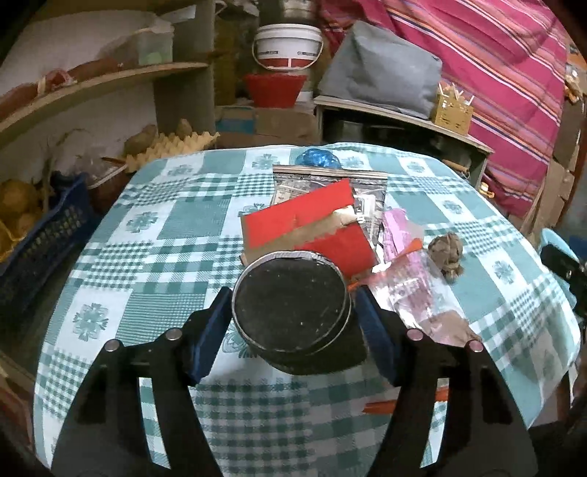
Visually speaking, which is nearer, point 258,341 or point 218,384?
point 258,341

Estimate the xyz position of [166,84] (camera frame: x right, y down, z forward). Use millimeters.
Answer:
(-458, -539, 591)

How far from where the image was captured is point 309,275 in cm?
10.9

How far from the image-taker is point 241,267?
20.5cm

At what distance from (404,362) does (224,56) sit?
3.201 feet

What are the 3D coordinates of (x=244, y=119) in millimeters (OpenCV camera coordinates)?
(-166, -382, 681)

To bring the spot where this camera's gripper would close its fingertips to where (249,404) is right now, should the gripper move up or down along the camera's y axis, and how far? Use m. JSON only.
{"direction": "down", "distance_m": 0.075}

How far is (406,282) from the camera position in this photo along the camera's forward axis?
129mm

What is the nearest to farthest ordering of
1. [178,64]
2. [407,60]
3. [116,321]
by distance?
1. [116,321]
2. [178,64]
3. [407,60]

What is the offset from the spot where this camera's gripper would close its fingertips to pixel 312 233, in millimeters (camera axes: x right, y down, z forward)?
(11, -35, 7)

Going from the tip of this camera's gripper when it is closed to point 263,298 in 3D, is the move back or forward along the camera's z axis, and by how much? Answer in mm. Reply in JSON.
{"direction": "back", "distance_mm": 27}

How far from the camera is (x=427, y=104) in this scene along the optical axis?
66.4 centimetres

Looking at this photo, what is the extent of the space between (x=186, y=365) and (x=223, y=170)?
1.118 ft

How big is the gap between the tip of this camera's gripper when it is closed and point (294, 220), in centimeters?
4.8

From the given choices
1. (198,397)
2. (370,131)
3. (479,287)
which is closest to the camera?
(198,397)

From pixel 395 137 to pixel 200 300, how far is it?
1099mm

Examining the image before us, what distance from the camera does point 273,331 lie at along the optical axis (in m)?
0.091

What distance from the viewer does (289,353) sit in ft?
0.281

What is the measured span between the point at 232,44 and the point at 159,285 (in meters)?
0.962

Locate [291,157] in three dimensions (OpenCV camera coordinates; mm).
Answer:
(-4, -138, 393)

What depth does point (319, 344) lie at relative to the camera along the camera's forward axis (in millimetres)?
87

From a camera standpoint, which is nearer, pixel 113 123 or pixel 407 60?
pixel 113 123

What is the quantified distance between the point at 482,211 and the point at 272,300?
0.424m

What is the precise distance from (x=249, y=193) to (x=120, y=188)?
343 millimetres

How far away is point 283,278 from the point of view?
110 millimetres

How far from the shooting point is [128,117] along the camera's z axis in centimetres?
53.6

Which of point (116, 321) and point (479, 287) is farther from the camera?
point (479, 287)
